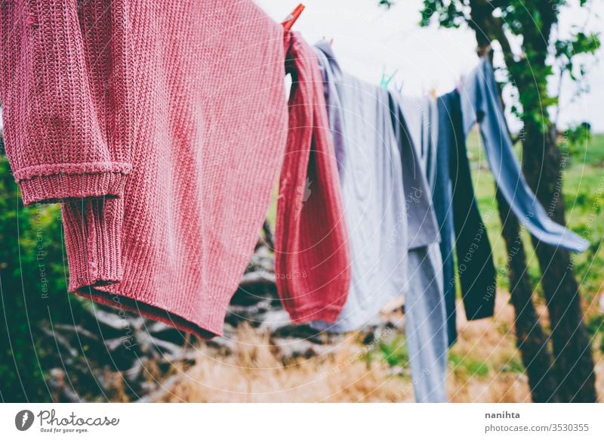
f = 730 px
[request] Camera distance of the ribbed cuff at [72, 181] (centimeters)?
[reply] About 72.5 centimeters.
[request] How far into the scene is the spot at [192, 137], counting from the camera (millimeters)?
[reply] About 822 millimeters.
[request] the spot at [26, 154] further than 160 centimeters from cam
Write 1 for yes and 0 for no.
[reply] 0
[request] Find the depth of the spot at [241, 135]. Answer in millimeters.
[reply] About 885 millimeters.
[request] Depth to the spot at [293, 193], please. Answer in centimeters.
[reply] About 91.8 centimeters.
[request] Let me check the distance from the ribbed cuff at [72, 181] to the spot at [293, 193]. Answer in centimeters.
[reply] About 29.0 centimeters.
